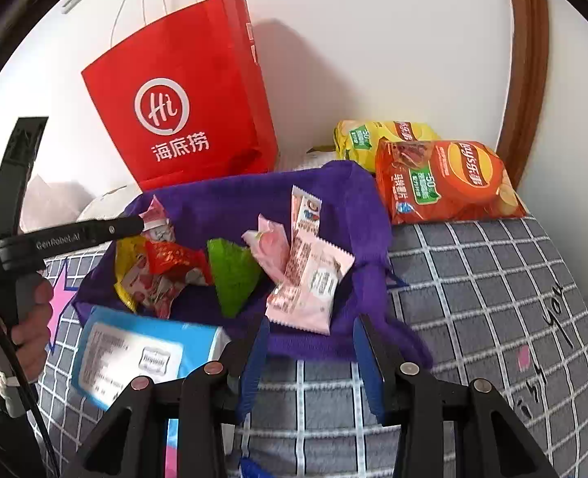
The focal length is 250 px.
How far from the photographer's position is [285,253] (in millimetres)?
205

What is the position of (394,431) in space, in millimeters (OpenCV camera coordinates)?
(69, 136, 129)

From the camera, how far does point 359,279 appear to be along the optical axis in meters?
0.20

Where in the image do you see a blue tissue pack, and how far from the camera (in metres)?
(142, 354), 0.142 metres

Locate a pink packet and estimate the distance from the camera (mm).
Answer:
[310, 285], 193 mm

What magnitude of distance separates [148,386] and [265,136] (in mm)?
341

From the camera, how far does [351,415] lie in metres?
0.15

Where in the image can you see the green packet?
[233, 276]

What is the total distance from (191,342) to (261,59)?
391mm

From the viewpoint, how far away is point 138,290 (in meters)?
0.23

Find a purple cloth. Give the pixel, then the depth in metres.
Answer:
[241, 199], 0.318 metres

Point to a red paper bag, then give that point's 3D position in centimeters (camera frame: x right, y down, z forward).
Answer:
(183, 100), at (-13.6, -17.0, 25.3)

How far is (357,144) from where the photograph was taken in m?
0.31

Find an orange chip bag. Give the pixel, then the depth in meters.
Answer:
(446, 182), 0.237 meters

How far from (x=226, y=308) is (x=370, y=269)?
12.8 centimetres

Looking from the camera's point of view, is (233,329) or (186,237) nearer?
(233,329)

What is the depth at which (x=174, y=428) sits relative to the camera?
0.359 ft

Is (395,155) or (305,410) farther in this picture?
(395,155)

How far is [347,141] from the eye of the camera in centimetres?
31.9

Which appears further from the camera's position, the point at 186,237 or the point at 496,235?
the point at 186,237

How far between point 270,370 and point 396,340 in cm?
10.0

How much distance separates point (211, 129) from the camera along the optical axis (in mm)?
286

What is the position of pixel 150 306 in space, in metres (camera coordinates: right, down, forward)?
(-0.150, 0.067, 0.226)
